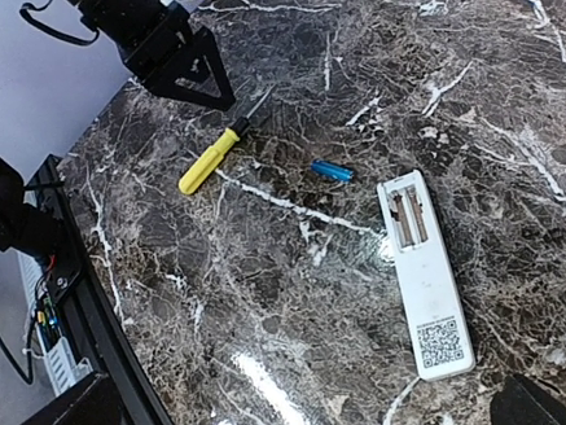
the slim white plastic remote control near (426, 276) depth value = 27.9cm
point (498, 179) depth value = 30.1cm
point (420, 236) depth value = 29.5cm
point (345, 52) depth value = 43.8cm
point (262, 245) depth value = 38.5cm
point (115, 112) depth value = 63.7cm
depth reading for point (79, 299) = 48.7cm
